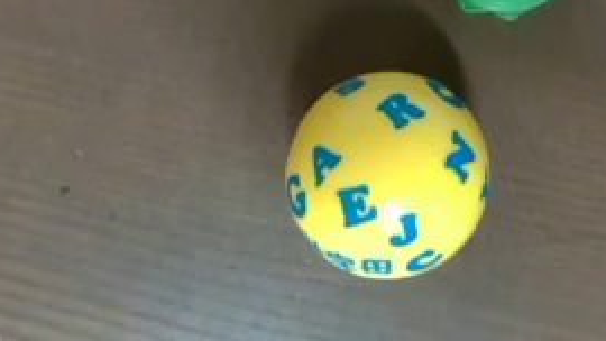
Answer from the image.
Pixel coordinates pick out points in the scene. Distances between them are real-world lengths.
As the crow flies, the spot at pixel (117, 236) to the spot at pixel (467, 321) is thirteen centimetres.
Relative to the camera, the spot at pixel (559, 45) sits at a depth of twenty-seven centimetres.
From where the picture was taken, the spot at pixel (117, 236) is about twenty-seven centimetres away.
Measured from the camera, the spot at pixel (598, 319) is twenty-seven centimetres away.
